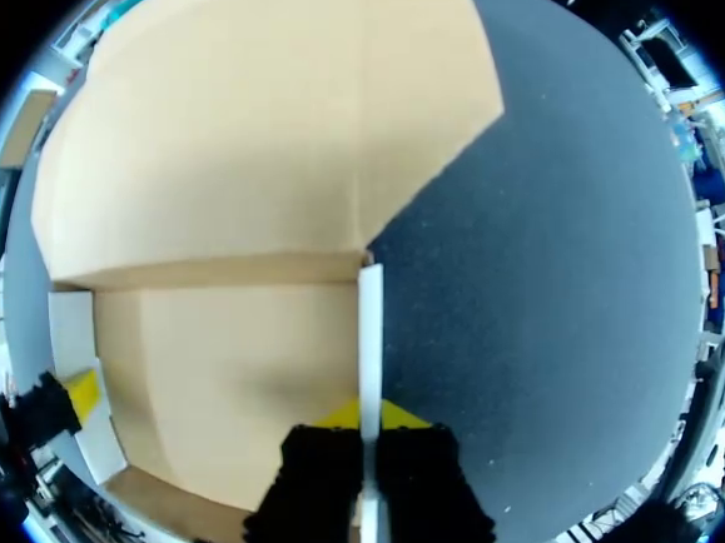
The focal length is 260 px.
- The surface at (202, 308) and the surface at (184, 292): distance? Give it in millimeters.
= 13
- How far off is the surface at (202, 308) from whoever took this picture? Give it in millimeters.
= 101
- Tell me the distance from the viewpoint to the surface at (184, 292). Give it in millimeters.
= 101
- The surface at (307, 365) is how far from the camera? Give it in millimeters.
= 100
